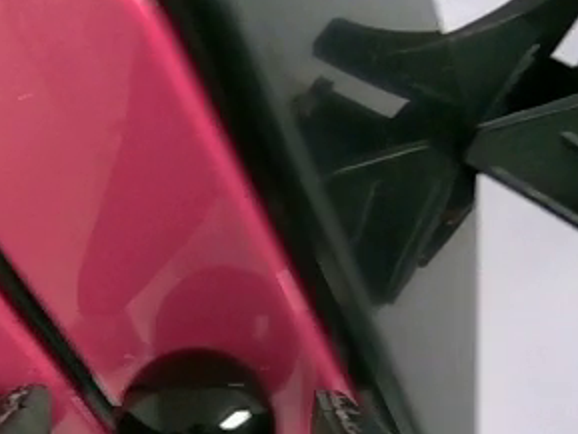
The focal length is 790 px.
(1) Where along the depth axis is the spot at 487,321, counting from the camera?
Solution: 64.7 cm
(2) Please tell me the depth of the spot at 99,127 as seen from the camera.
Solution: 12.3 cm
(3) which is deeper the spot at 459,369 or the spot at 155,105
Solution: The spot at 459,369
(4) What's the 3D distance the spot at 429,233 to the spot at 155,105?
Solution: 10.9 cm
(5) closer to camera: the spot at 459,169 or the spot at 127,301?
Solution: The spot at 127,301
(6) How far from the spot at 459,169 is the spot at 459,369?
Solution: 8.3 cm
